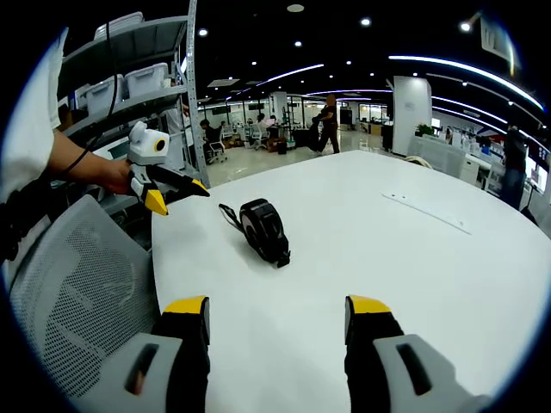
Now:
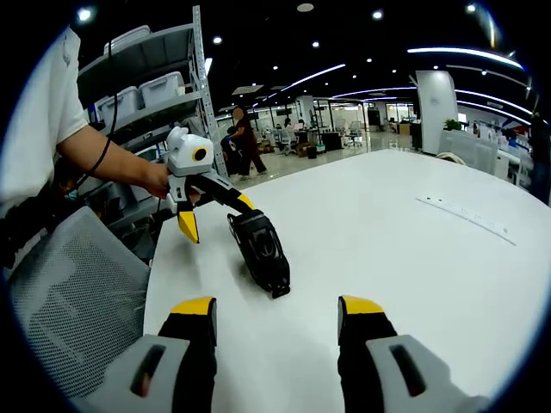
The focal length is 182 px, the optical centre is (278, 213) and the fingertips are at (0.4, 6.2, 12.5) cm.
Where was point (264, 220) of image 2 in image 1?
[270, 207]
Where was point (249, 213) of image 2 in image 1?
[255, 201]
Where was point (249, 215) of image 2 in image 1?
[256, 203]
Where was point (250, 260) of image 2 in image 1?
[257, 238]
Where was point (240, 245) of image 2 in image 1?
[248, 227]
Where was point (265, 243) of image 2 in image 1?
[273, 223]
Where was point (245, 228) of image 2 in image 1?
[255, 212]
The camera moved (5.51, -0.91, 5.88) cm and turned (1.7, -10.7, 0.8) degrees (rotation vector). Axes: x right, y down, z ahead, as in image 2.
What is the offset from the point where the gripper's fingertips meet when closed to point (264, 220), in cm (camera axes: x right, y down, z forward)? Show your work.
Same point in image 1: (270, 207)
Lens distortion: small
Without the rotation = (270, 207) rotated by (-1.7, 10.7, -0.8) degrees = (304, 212)
Disparity in x = 304 - 264 = 40 px
Pixels from centre = 304 - 278 = 26 px
Depth = (focal length * move right - pixels from centre * move ahead) / disparity = (182 * 5.51 - 26 * 5.88) / 40 = (1002.82 - 152.88) / 40 = 849.94 / 40 = 21.2 cm
Right of the camera = (x - centre x) * depth / focal length = (264 - 278) * 21.2 / 182 = -1.6 cm
Down from the camera = (y - centre y) * depth / focal length = (220 - 213) * 21.2 / 182 = 0.8 cm
Offset = (right, down, depth) - fingertips = (-1.6, 0.8, 21.2) - (0.4, 6.2, 12.5) = (-2.0, -5.4, 8.7) cm
Between the fingers? no
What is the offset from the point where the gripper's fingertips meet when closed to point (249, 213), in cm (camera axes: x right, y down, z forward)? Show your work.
Same point in image 1: (255, 201)
Lens distortion: small
Without the rotation = (255, 201) rotated by (-1.7, 10.7, -0.8) degrees = (289, 207)
Disparity in x = 289 - 249 = 40 px
Pixels from centre = 289 - 278 = 11 px
Depth = (focal length * move right - pixels from centre * move ahead) / disparity = (182 * 5.51 - 11 * 5.88) / 40 = (1002.82 - 64.68) / 40 = 938.14 / 40 = 23.5 cm
Right of the camera = (x - centre x) * depth / focal length = (249 - 278) * 23.5 / 182 = -3.7 cm
Down from the camera = (y - centre y) * depth / focal length = (213 - 213) * 23.5 / 182 = 0.0 cm
Offset = (right, down, depth) - fingertips = (-3.7, 0.0, 23.5) - (0.4, 6.2, 12.5) = (-4.1, -6.2, 11.0) cm
Between the fingers? no
